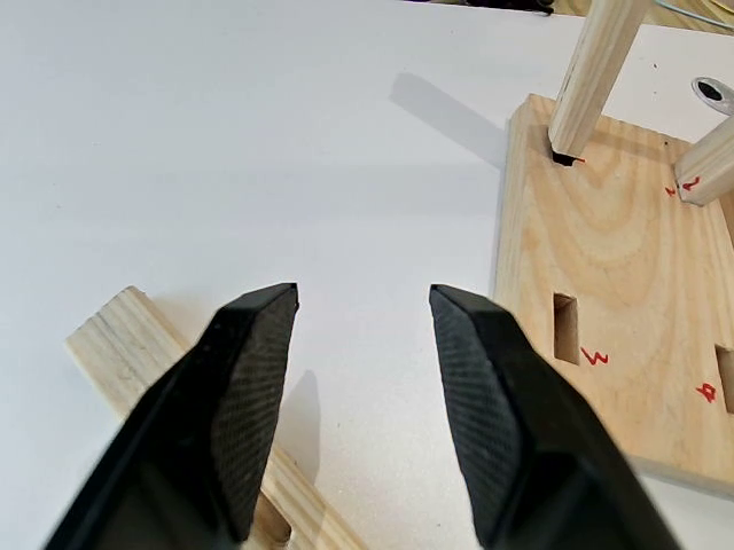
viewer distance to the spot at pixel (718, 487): 0.155m.
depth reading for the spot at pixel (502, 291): 0.201m.
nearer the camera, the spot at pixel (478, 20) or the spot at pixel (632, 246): The spot at pixel (632, 246).
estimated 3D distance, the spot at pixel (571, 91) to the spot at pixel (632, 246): 0.099m.
